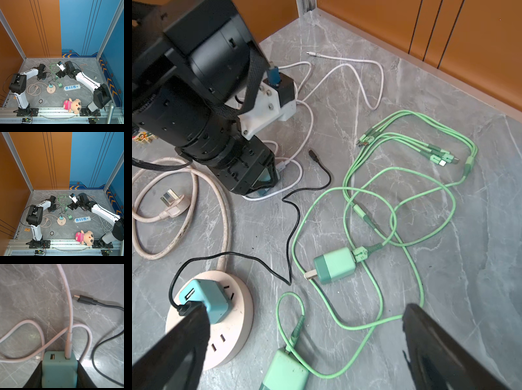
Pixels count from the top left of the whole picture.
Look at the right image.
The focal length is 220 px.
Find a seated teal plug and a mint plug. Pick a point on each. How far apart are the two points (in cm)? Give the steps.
Seated teal plug: pixel (203, 298), depth ≈ 22.6 cm
Mint plug: pixel (334, 264), depth ≈ 25.6 cm
Offset across the image ≈ 14.1 cm
Depth offset = 25.6 - 22.6 = 3.0 cm
Straight-line distance = √(offset across the image² + depth offset²) = √(14.1² + 3.0²) = 14.4 cm
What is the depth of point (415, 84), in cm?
41.2
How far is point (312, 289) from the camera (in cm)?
28.6
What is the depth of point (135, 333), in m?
0.296
